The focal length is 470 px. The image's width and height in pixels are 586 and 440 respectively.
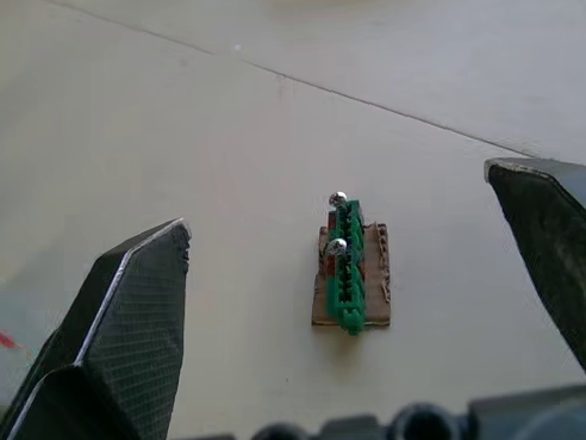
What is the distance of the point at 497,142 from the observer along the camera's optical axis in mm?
181

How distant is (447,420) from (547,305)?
3.8 cm

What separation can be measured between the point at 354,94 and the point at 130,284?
16.3 cm

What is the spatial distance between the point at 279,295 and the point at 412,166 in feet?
0.238

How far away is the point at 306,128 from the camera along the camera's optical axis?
0.677ft

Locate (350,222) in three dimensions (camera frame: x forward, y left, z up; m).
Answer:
(0.156, -0.019, -0.001)

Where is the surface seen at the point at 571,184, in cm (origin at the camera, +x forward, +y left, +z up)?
(7.4, -4.5, 0.6)

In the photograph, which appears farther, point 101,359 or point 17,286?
point 17,286

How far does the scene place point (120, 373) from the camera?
67 millimetres

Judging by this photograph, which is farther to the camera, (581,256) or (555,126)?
(555,126)

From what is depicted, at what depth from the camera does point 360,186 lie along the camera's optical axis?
18.1cm

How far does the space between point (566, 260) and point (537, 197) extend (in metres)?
0.013

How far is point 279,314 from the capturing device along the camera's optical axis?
0.514ft

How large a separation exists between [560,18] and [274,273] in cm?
17.8

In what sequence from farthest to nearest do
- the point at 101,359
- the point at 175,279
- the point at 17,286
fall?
the point at 17,286
the point at 175,279
the point at 101,359

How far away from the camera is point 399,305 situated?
0.497ft

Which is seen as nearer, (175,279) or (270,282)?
(175,279)

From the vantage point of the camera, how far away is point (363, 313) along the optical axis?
0.146 meters

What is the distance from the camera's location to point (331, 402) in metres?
0.138

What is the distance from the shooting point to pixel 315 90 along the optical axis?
0.221 metres

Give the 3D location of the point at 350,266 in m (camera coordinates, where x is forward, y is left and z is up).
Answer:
(0.149, -0.018, -0.014)

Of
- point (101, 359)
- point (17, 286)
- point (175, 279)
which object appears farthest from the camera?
point (17, 286)
